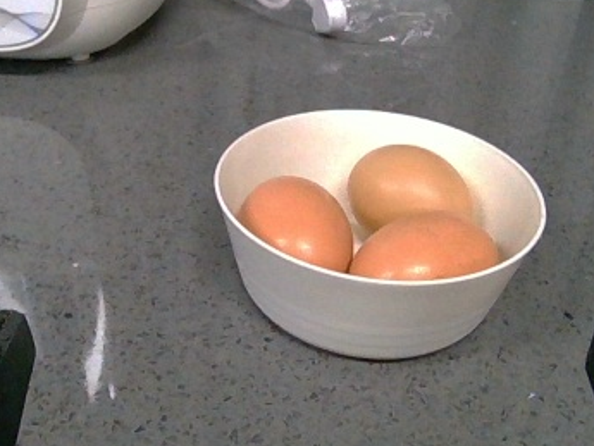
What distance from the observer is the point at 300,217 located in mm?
246

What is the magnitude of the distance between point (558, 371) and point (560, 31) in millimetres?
396

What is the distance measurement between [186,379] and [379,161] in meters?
0.116

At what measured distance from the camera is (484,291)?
22.3 cm

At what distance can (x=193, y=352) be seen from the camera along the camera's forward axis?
0.792ft

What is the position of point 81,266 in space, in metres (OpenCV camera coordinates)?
(-0.088, 0.018, 0.276)

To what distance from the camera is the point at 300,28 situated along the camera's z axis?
532 millimetres

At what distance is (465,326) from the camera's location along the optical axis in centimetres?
23.9

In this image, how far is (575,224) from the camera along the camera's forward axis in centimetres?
32.5

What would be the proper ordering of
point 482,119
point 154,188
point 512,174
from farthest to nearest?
point 482,119 → point 154,188 → point 512,174

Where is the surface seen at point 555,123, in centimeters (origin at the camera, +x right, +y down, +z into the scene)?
(15.3, -6.0, 41.7)

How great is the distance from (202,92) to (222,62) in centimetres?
5.3

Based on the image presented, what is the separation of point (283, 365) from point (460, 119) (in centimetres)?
23.1

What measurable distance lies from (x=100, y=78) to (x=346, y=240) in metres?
0.254

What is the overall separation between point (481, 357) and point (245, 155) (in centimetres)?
11.4

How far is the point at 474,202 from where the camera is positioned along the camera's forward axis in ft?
0.914

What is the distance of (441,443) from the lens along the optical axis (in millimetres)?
218

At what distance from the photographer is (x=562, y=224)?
0.325 meters

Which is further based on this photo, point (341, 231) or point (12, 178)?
point (12, 178)

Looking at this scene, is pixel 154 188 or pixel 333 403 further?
pixel 154 188

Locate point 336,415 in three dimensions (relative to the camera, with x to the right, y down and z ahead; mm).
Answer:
(12, 61, 223)

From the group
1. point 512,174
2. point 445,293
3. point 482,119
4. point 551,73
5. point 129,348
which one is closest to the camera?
point 445,293

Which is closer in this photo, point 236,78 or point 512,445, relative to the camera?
point 512,445
